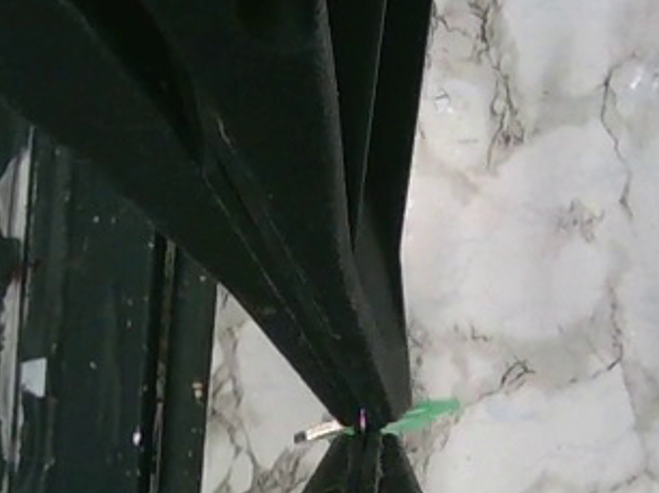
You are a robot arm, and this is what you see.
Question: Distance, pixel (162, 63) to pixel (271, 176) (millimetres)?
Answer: 18 millimetres

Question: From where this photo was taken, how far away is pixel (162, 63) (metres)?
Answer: 0.096 metres

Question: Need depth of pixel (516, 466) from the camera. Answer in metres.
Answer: 0.302 metres

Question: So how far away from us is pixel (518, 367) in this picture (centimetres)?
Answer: 30.6 centimetres

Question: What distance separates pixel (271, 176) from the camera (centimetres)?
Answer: 10.4 centimetres

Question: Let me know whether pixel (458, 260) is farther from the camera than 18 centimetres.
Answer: yep

